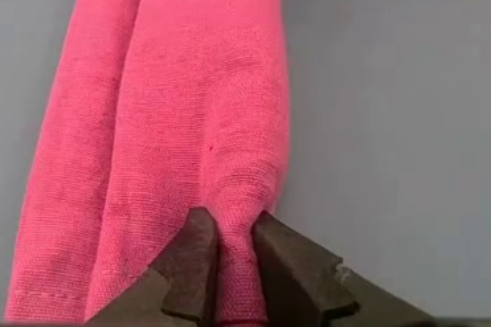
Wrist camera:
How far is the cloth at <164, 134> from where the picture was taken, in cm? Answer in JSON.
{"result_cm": 11.5}

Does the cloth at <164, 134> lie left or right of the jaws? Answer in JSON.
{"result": "left"}

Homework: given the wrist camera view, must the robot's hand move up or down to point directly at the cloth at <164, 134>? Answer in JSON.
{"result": "up"}

